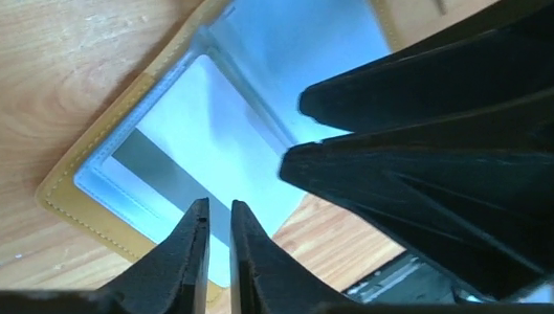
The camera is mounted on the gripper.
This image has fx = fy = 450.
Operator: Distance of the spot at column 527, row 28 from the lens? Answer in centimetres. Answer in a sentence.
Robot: The depth of the spot at column 527, row 28 is 13.3 cm.
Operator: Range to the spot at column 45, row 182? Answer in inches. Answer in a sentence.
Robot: From the lens, the spot at column 45, row 182 is about 5.7 in away.
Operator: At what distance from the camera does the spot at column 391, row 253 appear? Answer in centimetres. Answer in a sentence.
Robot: Looking through the camera, the spot at column 391, row 253 is about 30.8 cm away.
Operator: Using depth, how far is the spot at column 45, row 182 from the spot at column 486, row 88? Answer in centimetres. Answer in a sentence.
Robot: The Euclidean distance from the spot at column 45, row 182 to the spot at column 486, row 88 measures 14.7 cm.
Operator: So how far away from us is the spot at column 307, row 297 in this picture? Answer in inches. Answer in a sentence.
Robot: The camera is separated from the spot at column 307, row 297 by 3.0 in.
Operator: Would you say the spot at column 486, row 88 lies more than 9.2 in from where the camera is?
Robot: No.
